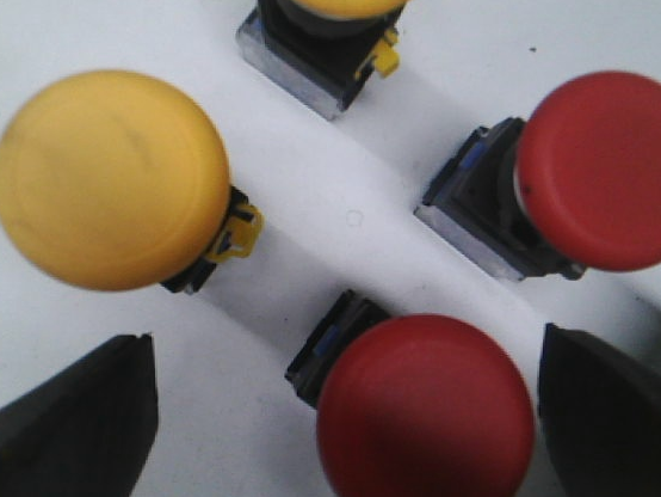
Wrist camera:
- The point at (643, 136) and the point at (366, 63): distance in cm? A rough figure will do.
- 7 centimeters
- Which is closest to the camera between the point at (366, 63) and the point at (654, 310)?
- the point at (366, 63)
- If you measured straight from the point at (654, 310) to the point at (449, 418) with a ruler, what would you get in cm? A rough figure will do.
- 12 centimeters
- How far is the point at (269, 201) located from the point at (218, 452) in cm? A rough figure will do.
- 7 centimeters
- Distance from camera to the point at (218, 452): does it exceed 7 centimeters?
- yes
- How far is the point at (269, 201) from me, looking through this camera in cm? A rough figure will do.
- 18 centimeters
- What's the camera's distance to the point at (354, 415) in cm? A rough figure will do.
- 10 centimeters
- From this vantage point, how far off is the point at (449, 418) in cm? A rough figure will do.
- 10 centimeters
